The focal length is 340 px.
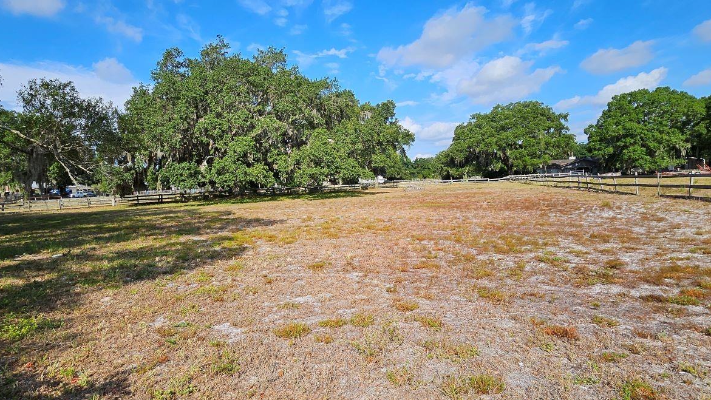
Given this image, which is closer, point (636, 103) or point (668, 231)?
point (668, 231)

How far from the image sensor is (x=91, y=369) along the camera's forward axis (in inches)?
136

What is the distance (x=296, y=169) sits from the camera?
3154cm

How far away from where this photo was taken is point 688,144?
5465 centimetres

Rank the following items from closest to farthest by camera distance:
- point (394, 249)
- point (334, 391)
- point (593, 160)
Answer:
point (334, 391), point (394, 249), point (593, 160)

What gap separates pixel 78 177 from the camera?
69.3 feet

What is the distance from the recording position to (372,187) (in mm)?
59251

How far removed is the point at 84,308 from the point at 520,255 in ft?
28.3

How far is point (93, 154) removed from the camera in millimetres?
23173

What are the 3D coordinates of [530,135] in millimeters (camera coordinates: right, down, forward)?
(33728, -12471, 68846)

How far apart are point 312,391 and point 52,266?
26.6 ft

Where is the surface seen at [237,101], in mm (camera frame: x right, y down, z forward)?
(-10566, -8637, 30323)

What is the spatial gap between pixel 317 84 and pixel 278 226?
2662cm

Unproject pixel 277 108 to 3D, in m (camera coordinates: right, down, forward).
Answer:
(-7.27, -8.27, 31.29)

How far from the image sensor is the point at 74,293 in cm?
586

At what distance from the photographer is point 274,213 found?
64.2 ft

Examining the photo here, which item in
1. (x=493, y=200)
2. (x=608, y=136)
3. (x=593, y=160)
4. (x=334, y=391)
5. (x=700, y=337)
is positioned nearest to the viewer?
(x=334, y=391)

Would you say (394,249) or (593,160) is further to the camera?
(593,160)

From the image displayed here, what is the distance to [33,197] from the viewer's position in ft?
138

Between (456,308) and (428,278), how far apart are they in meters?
1.57

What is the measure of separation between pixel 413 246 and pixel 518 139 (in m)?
67.0

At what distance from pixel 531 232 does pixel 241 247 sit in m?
8.86
